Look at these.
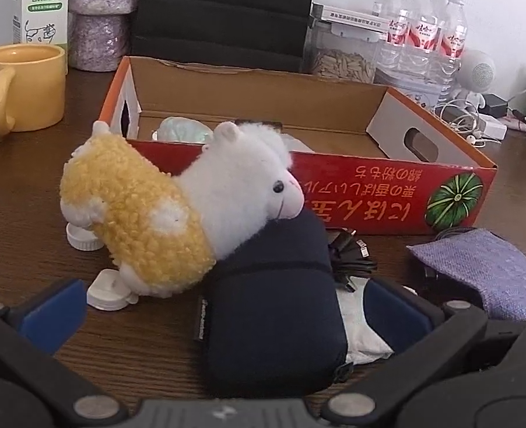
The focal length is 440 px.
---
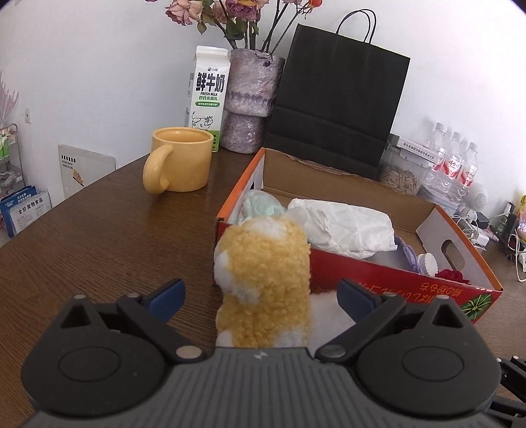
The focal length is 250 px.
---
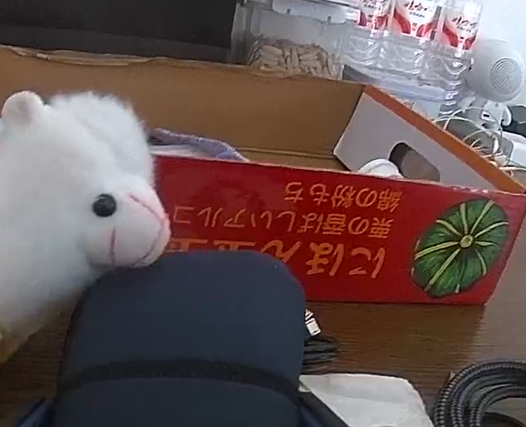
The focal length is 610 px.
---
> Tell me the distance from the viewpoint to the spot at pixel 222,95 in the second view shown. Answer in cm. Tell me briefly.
Roughly 46.4 cm.
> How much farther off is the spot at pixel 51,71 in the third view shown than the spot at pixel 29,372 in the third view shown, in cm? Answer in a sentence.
The spot at pixel 51,71 in the third view shown is 21.8 cm farther back.
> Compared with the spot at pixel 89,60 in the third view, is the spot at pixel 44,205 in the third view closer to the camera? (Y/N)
Y
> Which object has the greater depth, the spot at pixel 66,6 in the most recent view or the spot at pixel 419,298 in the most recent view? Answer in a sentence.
It's the spot at pixel 66,6 in the most recent view.
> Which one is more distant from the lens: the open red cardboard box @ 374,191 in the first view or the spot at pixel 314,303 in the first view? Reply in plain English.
Looks like the open red cardboard box @ 374,191 in the first view.
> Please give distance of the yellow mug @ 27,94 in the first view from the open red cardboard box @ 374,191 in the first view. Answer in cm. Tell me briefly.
Estimated: 34.3 cm.
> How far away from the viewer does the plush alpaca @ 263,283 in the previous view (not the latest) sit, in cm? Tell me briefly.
12.2 cm, roughly.
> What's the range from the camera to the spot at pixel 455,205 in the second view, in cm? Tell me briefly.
Around 46.1 cm.
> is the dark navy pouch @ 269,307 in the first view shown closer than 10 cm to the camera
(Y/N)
N
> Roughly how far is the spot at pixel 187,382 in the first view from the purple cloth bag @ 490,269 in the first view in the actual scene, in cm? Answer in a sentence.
They're about 21.4 cm apart.
